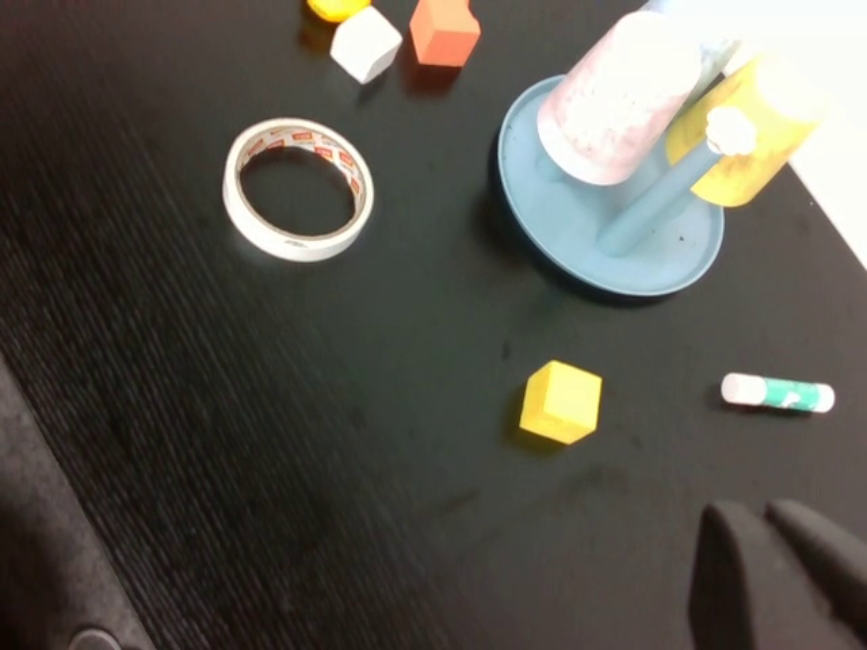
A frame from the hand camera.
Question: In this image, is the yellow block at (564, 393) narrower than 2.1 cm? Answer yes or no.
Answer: No

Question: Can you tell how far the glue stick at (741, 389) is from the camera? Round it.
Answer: 54 cm

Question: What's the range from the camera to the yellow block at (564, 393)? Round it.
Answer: 48 cm

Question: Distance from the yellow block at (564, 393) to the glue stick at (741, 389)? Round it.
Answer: 14 cm

